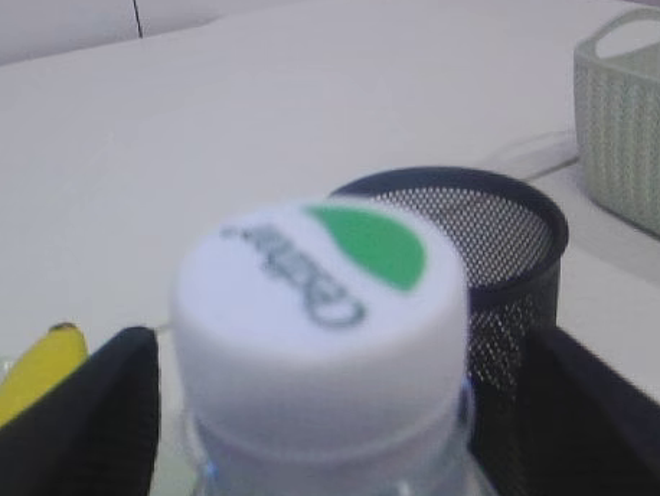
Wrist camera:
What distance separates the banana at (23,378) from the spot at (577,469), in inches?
About 7.2 inches
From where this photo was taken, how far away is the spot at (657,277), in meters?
About 0.373 meters
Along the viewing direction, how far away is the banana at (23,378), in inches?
About 9.0 inches
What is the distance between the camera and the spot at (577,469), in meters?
About 0.096 meters
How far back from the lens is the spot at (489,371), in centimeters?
About 21.7 centimeters
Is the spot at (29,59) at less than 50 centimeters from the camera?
No
